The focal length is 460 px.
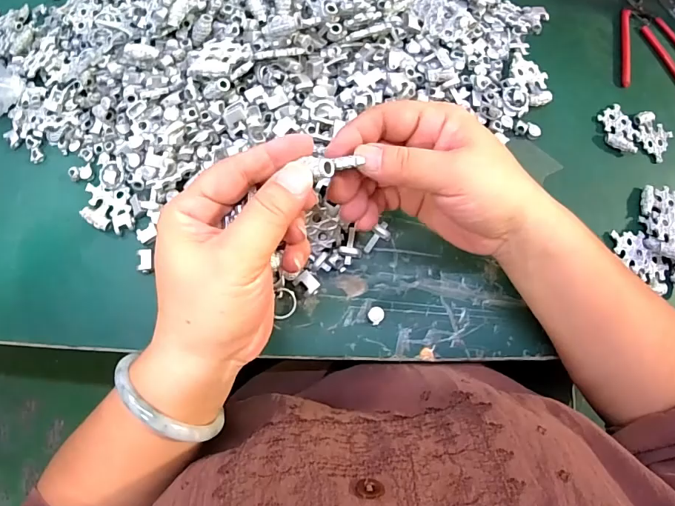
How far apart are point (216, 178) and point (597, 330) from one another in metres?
0.230

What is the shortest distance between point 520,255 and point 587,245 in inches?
1.67

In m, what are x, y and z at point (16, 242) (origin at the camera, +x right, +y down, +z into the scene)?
(-0.251, -0.015, 0.293)

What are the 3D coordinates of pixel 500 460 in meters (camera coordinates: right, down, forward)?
(0.080, 0.095, 0.189)

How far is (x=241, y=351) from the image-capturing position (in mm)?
211

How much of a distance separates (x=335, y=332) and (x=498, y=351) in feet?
0.374

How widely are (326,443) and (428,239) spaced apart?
15.4 centimetres

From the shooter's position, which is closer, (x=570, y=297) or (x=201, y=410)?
(x=201, y=410)

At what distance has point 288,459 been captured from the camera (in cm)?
20.0

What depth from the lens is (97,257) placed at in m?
0.292

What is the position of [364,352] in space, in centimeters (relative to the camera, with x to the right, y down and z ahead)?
(1.8, 6.5, 29.3)

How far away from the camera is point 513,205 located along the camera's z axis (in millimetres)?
223

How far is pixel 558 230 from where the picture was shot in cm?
23.2

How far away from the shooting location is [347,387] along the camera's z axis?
0.298 m

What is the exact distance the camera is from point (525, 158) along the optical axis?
319 mm

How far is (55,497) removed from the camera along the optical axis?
0.692 feet

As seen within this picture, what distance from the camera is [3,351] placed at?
2.945ft

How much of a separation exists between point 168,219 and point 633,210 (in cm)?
34.2

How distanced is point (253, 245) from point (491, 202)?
0.120 meters
